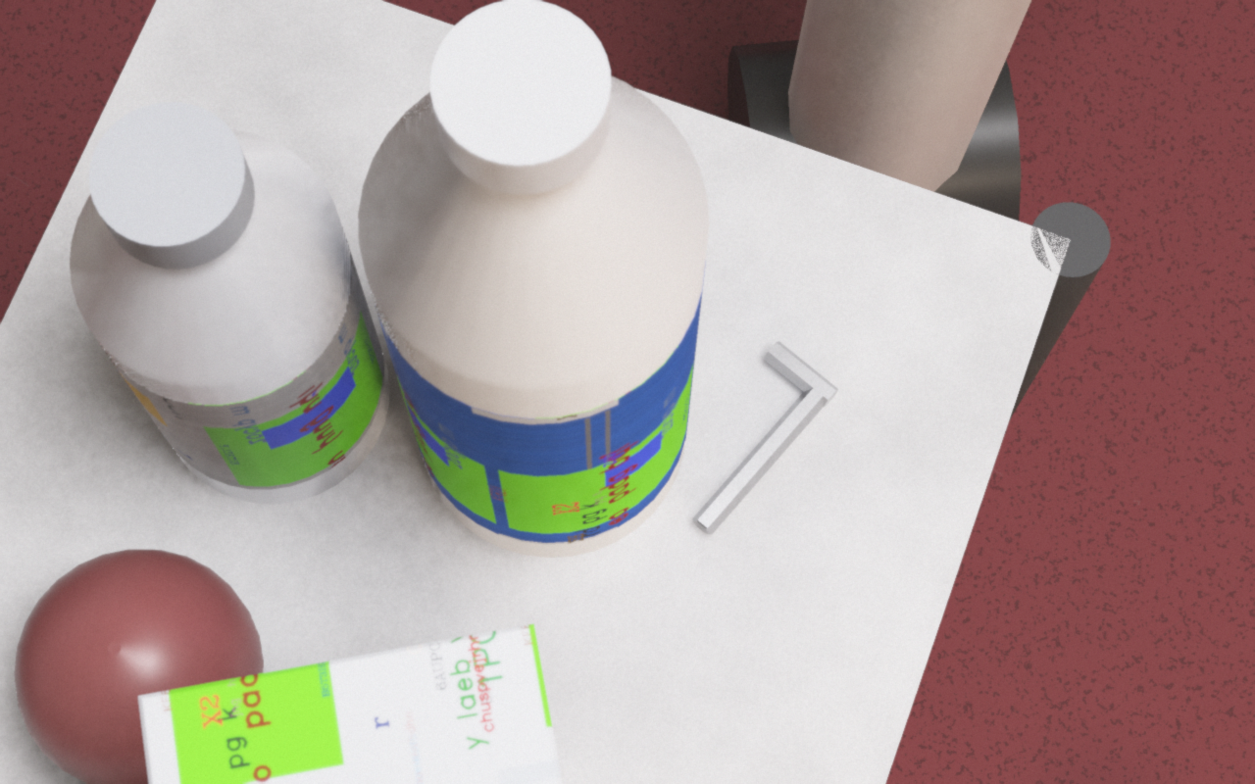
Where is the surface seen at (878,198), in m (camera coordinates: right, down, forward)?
(0.066, -0.051, 0.595)

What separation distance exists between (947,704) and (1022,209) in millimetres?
247

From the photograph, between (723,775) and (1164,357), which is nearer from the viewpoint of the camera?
(723,775)

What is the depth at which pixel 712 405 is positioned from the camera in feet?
1.897

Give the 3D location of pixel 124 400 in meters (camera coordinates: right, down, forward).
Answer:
(-0.128, 0.002, 0.578)

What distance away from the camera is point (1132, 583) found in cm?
105.6

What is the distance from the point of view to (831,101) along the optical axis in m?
0.861

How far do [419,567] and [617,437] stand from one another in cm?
10.9

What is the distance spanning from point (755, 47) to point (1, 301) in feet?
1.281

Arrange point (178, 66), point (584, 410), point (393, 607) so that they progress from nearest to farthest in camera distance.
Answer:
point (584, 410), point (393, 607), point (178, 66)

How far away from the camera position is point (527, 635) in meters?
0.390

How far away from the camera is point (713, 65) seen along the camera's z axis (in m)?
1.132

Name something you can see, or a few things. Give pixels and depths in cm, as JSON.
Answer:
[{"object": "hex key", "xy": [773, 439], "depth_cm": 57.0}]

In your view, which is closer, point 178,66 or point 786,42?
point 178,66

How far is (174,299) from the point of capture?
1.495ft

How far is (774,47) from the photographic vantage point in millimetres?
971

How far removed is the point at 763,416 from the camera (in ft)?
1.895

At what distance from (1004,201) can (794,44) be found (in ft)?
0.369
